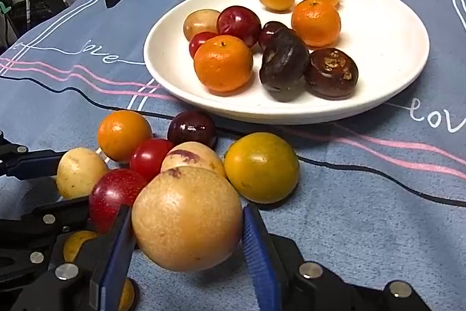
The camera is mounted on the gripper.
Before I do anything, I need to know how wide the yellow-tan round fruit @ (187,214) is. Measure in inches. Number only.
1.6
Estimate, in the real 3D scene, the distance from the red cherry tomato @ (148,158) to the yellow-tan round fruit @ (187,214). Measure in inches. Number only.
3.5
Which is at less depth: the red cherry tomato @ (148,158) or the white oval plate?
red cherry tomato
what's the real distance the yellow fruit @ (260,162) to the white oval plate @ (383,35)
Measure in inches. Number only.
7.8
